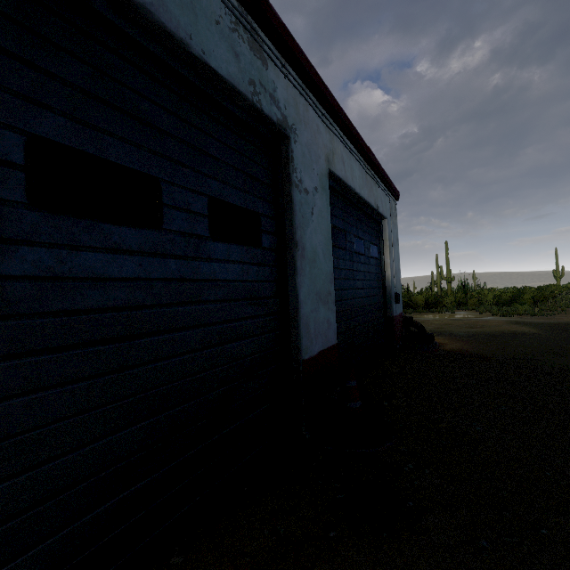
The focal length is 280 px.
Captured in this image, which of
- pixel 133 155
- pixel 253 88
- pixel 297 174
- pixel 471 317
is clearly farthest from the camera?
pixel 471 317

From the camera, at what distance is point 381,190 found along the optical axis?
661 centimetres

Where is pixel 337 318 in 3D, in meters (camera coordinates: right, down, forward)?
(0.81, 0.51, 4.34)

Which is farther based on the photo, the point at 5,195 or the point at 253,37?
the point at 253,37

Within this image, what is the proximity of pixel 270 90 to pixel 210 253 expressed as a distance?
1.77 metres

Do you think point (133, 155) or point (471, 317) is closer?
point (133, 155)

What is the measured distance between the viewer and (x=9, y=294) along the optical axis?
1208 millimetres

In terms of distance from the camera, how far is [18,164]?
4.12 feet

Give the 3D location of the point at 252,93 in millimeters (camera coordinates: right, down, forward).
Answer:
(-284, -1677, 2490)

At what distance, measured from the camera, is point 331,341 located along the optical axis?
12.0 ft

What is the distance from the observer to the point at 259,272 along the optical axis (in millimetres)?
2717

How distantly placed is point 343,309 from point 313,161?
7.38 feet

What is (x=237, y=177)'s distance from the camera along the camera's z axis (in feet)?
8.25

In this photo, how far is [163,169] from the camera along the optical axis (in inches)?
74.1

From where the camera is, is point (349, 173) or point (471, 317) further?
point (471, 317)

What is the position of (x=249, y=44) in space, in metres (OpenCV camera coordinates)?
(-0.31, -2.11, 2.50)

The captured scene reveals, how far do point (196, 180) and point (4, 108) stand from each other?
1046mm

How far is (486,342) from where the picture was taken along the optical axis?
827 centimetres

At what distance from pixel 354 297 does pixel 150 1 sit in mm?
4387

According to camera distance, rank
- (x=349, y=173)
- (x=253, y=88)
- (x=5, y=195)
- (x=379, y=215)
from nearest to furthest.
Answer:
(x=5, y=195) → (x=253, y=88) → (x=349, y=173) → (x=379, y=215)

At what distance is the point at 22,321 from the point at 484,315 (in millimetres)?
23102

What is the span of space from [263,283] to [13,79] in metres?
2.00

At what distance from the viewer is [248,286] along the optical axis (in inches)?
101
